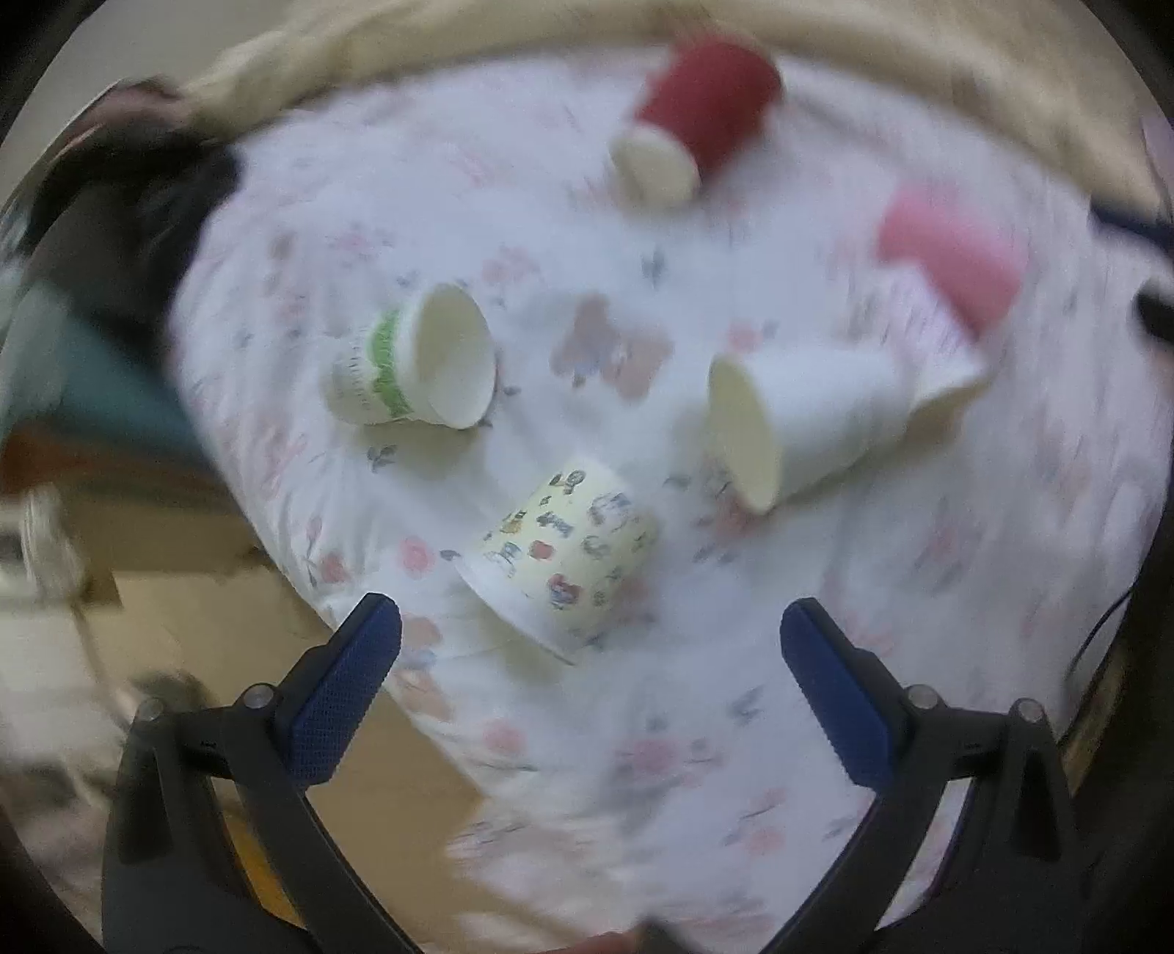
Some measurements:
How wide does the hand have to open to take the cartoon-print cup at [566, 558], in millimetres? I'd put it at 63 mm.
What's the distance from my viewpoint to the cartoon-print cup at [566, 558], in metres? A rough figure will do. It's roughly 0.15 m from the lens.
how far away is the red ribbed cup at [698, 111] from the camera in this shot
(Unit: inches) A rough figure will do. It's roughly 7 in from the lens.
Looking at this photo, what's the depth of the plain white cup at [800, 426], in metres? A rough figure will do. Roughly 0.13 m from the viewpoint.
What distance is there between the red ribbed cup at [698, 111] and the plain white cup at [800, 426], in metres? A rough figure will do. That's roughly 0.19 m.
